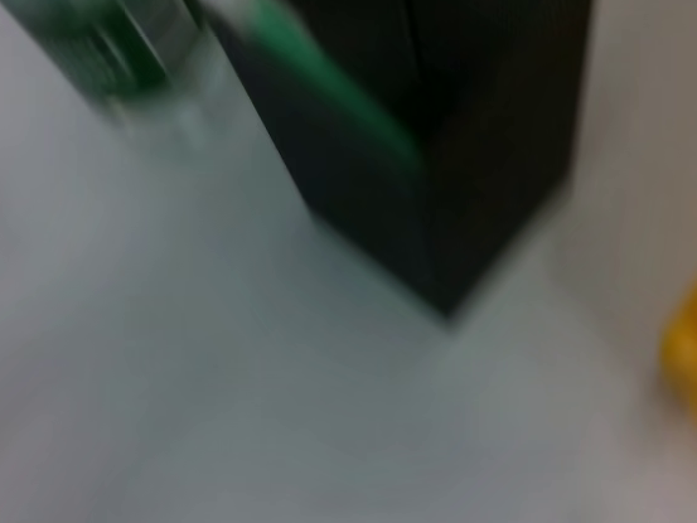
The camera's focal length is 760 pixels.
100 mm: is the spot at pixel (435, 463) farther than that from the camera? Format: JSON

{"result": true}

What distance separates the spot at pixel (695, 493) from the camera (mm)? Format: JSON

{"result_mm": 242}

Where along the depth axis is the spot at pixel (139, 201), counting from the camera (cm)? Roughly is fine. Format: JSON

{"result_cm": 33}

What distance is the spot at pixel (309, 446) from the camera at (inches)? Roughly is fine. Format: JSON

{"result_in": 11}

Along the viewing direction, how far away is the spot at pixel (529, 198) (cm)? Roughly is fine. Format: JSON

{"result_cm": 26}

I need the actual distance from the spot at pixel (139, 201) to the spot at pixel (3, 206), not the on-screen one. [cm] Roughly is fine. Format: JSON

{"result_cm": 6}

